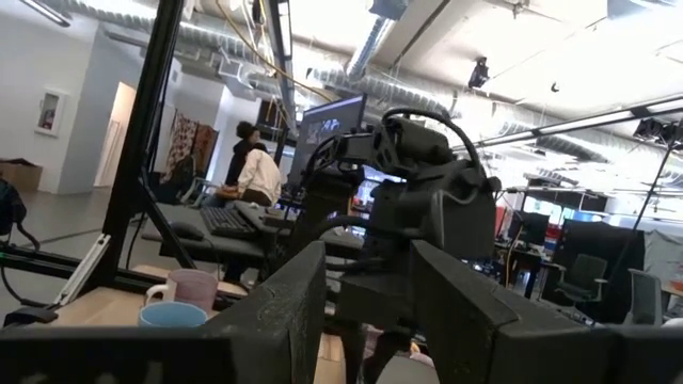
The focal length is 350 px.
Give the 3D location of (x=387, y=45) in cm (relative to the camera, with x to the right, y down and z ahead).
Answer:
(57.8, -173.5, 402.4)

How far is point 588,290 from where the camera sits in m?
3.899

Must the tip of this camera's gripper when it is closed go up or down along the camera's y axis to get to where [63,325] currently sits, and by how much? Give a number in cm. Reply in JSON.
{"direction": "down", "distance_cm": 19.4}

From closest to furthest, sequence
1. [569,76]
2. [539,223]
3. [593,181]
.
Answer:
[569,76] → [539,223] → [593,181]

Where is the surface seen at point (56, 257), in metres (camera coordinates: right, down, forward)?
(-0.620, 0.140, 0.750)

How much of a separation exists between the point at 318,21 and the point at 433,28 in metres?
1.249

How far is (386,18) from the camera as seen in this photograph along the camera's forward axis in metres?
2.884

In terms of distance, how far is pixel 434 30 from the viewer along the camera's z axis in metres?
3.541

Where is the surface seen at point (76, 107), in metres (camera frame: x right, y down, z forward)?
(-3.386, -1.119, 4.420)

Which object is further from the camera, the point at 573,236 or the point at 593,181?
the point at 593,181

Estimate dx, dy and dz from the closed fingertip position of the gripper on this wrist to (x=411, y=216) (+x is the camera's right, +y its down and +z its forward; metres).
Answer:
(0.050, 0.000, 0.178)

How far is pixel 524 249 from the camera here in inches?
161.63

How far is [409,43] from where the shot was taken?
3876 millimetres

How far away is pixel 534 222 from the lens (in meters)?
4.212

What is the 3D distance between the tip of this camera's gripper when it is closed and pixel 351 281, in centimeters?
18.1

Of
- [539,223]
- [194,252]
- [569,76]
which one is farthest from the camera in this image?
[539,223]

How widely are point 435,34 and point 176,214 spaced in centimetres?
334.6

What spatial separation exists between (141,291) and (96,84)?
16.706 ft

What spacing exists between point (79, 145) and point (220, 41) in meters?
2.342

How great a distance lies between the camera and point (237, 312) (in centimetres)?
6.2

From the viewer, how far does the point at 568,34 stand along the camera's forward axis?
3.049 metres

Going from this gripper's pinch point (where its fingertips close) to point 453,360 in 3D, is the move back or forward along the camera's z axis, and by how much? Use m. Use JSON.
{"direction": "back", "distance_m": 0.034}

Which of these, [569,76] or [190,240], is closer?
[190,240]

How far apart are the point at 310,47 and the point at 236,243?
386.6cm

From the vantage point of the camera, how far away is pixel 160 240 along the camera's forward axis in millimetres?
903

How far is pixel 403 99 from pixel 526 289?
111.71 inches

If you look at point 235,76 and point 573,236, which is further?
point 235,76
